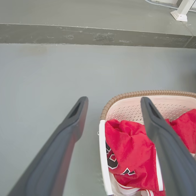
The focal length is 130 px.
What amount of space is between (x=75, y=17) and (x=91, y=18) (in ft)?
0.191

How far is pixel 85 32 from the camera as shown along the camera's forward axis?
1.529 ft

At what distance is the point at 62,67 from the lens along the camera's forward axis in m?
0.449

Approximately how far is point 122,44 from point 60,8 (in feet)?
0.887

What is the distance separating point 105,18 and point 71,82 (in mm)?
293

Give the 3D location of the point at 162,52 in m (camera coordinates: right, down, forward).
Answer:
(0.287, -0.205, 0.562)

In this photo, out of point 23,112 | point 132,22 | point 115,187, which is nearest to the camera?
point 115,187

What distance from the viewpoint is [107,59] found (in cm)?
49.3

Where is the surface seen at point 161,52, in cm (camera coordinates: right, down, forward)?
(28.0, -20.0, 55.9)

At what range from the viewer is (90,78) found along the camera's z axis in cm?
44.4

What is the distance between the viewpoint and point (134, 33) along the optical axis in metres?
0.497

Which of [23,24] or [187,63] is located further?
[187,63]

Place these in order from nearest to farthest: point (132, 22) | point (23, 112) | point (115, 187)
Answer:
point (115, 187) < point (23, 112) < point (132, 22)

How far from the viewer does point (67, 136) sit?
0.075 m

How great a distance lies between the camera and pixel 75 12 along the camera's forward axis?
0.489 meters

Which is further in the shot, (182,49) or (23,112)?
(182,49)

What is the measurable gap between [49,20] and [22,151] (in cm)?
40.2

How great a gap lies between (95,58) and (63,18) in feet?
0.577

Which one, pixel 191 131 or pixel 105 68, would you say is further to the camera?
pixel 105 68

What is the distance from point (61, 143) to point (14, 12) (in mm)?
541

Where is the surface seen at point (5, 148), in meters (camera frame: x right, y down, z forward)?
(-0.214, 0.118, 0.320)

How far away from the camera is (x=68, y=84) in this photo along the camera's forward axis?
42.2 centimetres

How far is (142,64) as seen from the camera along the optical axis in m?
0.509
